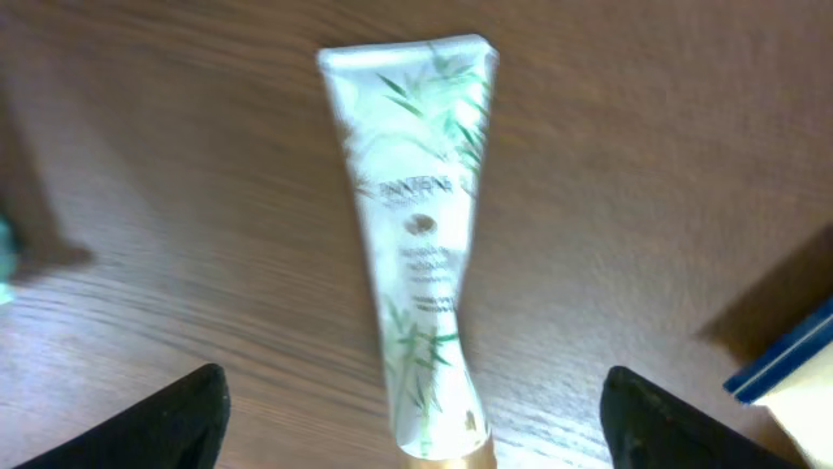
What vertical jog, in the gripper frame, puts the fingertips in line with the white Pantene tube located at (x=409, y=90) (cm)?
4.9 cm up

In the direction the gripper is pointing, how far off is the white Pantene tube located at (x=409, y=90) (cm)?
approximately 14.4 cm

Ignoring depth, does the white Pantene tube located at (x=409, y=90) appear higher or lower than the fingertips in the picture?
higher

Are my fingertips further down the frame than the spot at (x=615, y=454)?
no

